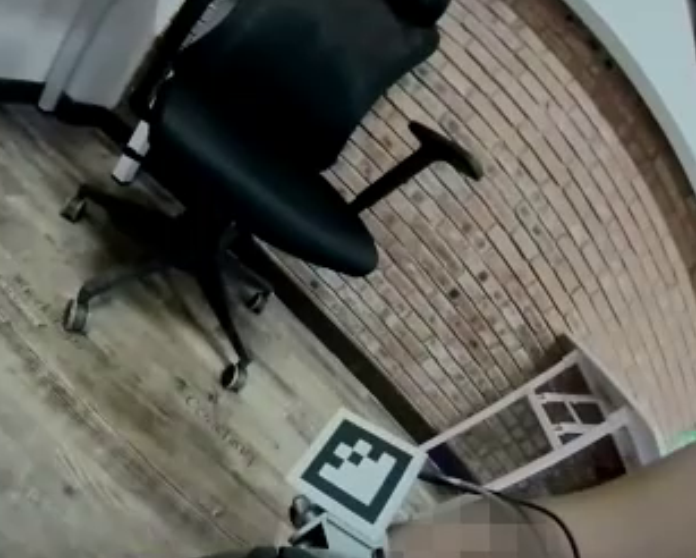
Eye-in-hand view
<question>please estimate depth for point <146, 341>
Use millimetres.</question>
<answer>659</answer>
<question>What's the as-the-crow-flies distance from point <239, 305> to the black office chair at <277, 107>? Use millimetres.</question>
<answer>577</answer>
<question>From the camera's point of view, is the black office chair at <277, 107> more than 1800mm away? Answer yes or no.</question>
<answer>No</answer>
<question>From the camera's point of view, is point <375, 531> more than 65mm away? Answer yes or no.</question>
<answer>Yes</answer>
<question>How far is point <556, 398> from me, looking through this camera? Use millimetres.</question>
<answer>1033</answer>
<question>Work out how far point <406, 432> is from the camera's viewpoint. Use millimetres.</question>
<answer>1347</answer>
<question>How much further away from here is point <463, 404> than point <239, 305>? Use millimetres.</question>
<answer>257</answer>
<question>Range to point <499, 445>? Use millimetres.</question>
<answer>1323</answer>
